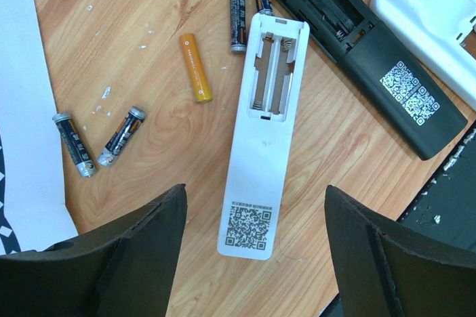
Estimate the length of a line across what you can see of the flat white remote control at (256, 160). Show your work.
Real span ≈ 14.8 cm
Opposite edges: (241, 257), (280, 17)
Span in the image = √((280 - 241)² + (257 - 17)²) = 243 px
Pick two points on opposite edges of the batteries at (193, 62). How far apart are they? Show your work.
Real span ≈ 4.3 cm
Opposite edges: (186, 33), (204, 101)
Span in the image = √((204 - 186)² + (101 - 33)²) = 70 px
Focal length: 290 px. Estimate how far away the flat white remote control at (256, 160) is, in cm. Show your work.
Distance = focal length × real span / span in the image = 290 × 14.8 / 243 = 17.7 cm
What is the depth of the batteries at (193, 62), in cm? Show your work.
Distance = focal length × real span / span in the image = 290 × 4.3 / 70 = 17.8 cm
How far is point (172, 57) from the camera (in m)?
0.189
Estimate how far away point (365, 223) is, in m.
0.096
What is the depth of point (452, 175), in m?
0.206
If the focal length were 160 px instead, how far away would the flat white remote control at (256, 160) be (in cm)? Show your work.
Distance = focal length × real span / span in the image = 160 × 14.8 / 243 = 9.7 cm
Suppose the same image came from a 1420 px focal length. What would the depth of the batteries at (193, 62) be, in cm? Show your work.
Distance = focal length × real span / span in the image = 1420 × 4.3 / 70 = 87.2 cm
